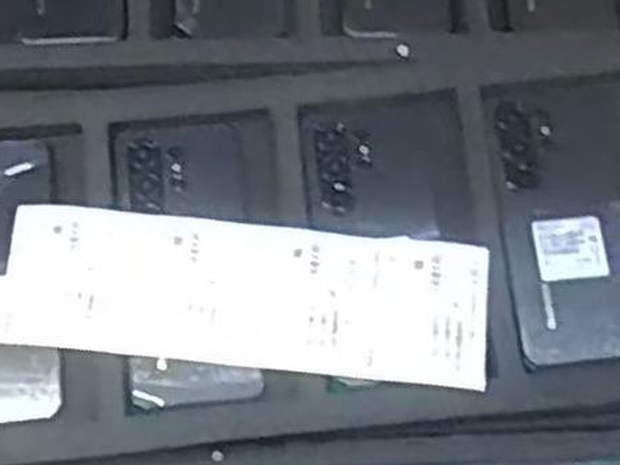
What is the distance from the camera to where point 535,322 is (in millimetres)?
604

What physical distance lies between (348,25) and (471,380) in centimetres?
25.7

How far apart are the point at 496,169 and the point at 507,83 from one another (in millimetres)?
54

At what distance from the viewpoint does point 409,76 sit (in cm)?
62.5

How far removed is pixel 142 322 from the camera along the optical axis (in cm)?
57.0

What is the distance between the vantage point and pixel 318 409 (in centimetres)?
57.6

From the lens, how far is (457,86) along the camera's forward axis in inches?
24.49

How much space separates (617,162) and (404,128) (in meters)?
0.13

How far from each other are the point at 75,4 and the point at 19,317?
0.23 metres

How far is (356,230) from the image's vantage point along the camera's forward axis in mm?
608

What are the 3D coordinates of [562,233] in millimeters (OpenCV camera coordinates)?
(151, 0, 619)

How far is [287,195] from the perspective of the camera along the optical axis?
1.982 feet

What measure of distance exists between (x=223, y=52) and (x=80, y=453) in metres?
0.28

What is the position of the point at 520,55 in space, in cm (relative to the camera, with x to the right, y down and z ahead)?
(13.4, -11.5, 65.6)

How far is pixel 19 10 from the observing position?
0.66m

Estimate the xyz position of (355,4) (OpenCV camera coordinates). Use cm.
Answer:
(3.1, -15.7, 68.9)

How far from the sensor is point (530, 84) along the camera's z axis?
24.79 inches

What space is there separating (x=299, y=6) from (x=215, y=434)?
299 millimetres
